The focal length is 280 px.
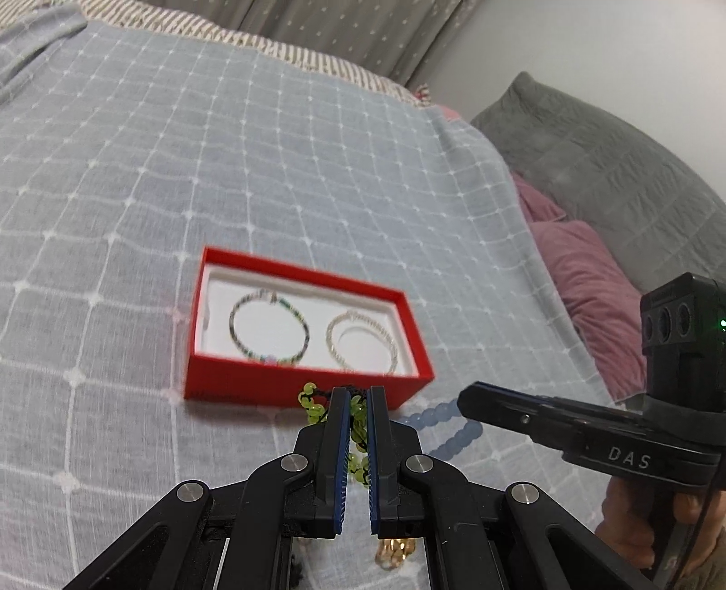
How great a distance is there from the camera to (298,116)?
24.70 inches

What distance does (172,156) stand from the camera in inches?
14.57

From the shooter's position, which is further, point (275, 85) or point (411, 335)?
point (275, 85)

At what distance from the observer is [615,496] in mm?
130

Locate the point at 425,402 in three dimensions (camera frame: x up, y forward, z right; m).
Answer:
(-0.093, 0.303, 0.059)

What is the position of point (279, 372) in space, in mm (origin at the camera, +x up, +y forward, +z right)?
(-41, 193, -50)

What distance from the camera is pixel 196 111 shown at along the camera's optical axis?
1.612 ft

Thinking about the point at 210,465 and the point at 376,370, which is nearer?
the point at 210,465

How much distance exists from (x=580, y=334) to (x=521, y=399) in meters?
0.593

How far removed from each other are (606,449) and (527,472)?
0.825ft

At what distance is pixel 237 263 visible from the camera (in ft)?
0.774

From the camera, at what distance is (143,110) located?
422mm

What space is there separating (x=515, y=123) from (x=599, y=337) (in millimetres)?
1175

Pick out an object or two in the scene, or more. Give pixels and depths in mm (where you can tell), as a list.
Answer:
- pearl bracelet [362,338]
- dark beaded bracelet [269,328]
- red box [254,386]: 200 mm
- gold wire ring [394,552]
- green bead bracelet [313,409]
- light blue bead bracelet [447,425]

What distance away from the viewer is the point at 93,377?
0.529 feet

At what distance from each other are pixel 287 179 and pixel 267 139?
0.474ft

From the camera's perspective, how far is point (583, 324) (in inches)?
23.97

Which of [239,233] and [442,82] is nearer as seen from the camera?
[239,233]
